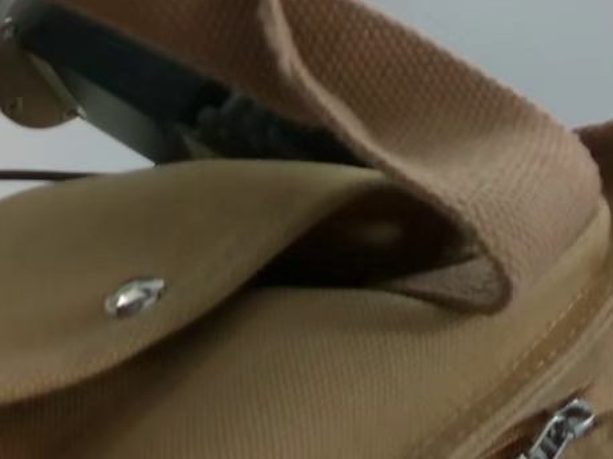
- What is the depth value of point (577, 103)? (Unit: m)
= 0.770
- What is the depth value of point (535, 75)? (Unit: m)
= 0.804
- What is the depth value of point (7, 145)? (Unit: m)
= 0.774
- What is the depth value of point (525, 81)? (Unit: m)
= 0.804
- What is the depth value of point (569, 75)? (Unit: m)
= 0.791
